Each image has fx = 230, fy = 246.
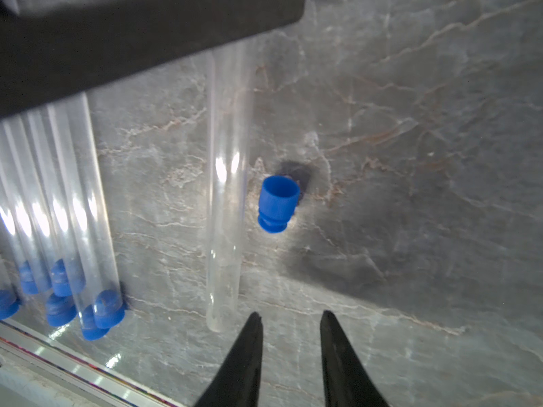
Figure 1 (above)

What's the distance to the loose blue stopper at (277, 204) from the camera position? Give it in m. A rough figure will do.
0.09

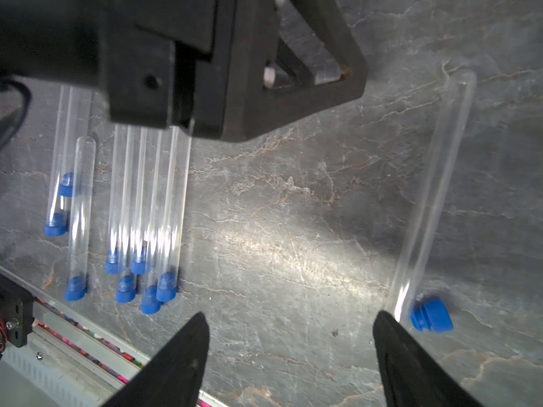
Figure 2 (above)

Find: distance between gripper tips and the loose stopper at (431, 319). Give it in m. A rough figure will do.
0.10

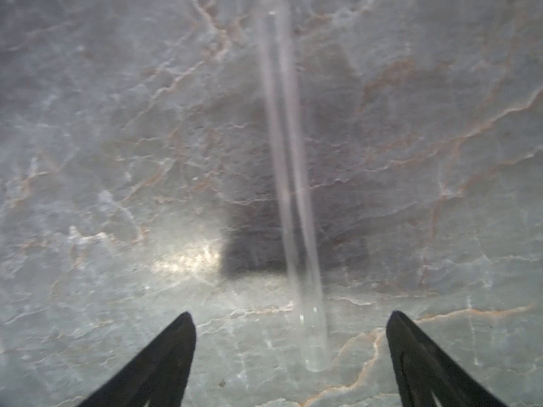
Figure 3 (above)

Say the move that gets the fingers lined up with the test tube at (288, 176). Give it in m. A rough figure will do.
left: 0.00, up: 0.05

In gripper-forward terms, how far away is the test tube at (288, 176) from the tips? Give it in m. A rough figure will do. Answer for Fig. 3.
0.03

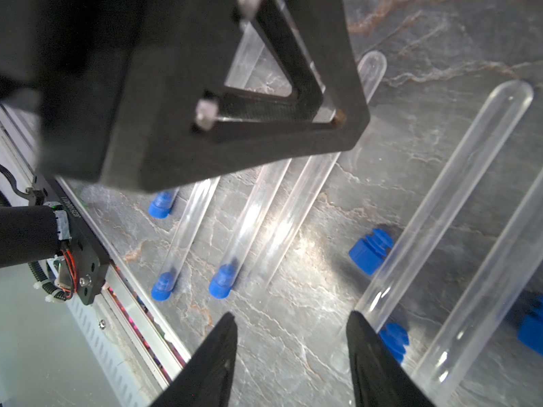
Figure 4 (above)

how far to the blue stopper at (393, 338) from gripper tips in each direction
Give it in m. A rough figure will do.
right: 0.05, down: 0.03, forward: 0.01

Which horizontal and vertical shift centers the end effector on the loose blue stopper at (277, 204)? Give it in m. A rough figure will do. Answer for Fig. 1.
left: 0.01, up: 0.05

